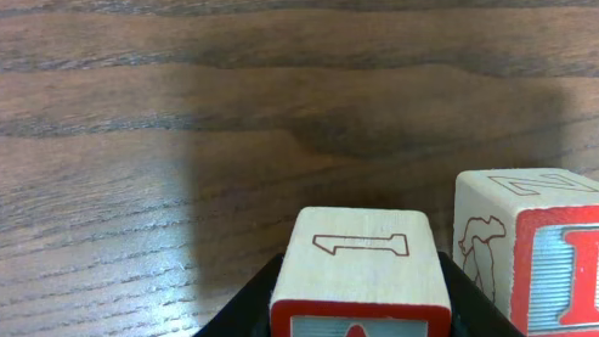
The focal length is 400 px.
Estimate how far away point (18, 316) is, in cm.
9.4
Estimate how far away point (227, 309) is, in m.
0.065
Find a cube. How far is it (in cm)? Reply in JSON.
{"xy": [360, 301], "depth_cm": 6.4}
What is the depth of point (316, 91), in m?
0.095
